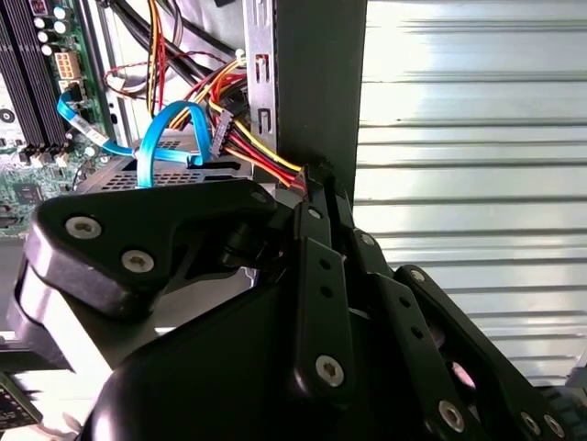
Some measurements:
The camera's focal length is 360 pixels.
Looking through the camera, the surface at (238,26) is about 11.5 inches away.
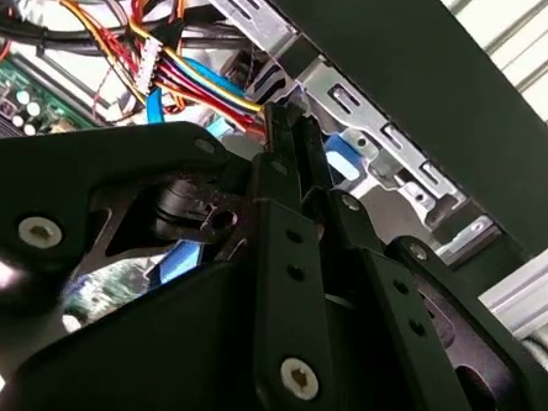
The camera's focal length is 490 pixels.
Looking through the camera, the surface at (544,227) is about 7.5 inches away.
